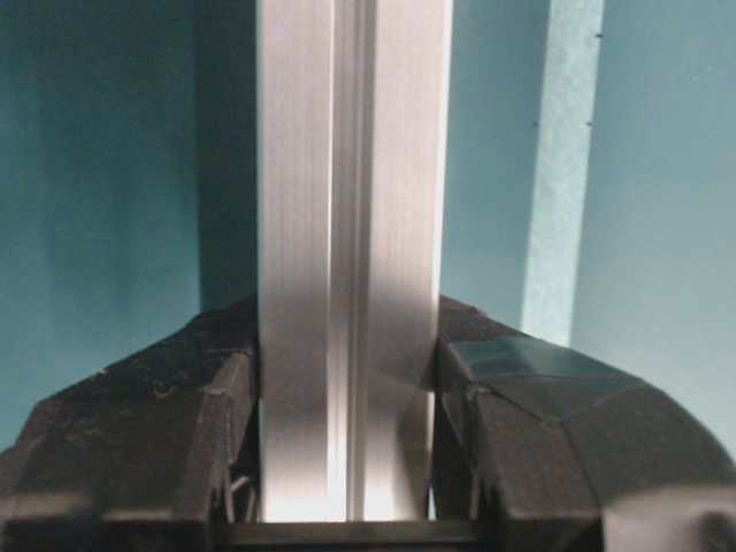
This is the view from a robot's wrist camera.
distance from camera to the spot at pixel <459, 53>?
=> 16.3cm.
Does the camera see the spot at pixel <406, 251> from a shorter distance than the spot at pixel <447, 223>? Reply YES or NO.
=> YES.
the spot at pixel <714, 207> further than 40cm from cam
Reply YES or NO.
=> NO.
